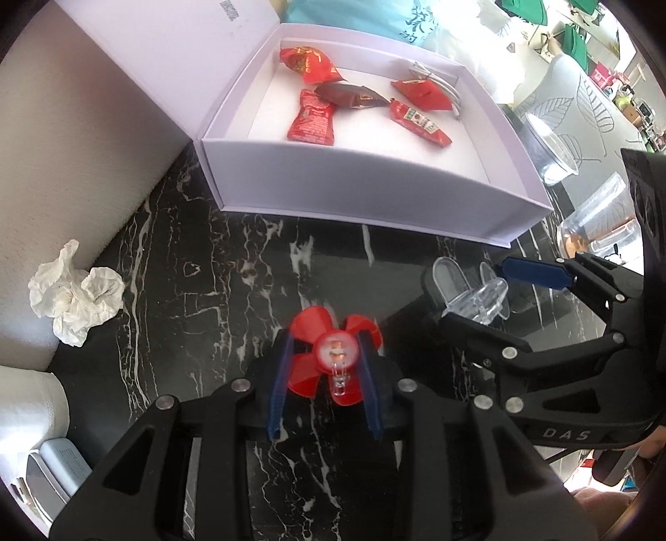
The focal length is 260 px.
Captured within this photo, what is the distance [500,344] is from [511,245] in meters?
0.14

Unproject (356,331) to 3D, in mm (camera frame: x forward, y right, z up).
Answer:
(115, 13, -28)

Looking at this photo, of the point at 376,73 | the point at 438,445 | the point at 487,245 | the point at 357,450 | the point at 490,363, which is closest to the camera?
the point at 438,445

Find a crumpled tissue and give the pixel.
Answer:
(74, 299)

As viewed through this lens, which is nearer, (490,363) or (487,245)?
(490,363)

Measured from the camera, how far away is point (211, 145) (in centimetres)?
10.1

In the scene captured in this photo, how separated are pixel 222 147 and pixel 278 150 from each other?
0.03 meters

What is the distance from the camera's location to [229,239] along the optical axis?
0.15 metres

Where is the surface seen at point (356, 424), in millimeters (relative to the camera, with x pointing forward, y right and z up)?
(123, 15, -85)

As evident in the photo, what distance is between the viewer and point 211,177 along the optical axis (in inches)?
4.85

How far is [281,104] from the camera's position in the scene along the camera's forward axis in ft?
0.63

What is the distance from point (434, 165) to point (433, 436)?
0.696ft

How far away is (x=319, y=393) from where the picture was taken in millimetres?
126

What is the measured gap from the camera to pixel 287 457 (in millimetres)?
111

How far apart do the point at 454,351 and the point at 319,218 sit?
12.2cm

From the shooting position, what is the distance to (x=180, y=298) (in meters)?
0.13

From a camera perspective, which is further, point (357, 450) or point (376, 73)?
point (376, 73)

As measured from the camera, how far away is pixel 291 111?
192 millimetres

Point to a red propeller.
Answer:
(333,353)
